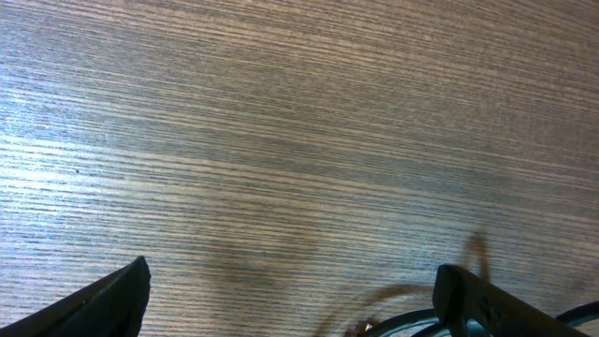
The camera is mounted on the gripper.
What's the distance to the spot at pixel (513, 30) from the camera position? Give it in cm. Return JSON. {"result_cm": 17}
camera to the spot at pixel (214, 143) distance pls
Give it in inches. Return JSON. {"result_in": 5}
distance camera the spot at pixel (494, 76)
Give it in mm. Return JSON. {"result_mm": 167}
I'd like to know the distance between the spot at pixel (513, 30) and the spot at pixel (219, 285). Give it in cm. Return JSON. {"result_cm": 21}
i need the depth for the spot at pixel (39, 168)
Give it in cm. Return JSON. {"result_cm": 12}
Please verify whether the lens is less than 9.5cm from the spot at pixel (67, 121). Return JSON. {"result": false}
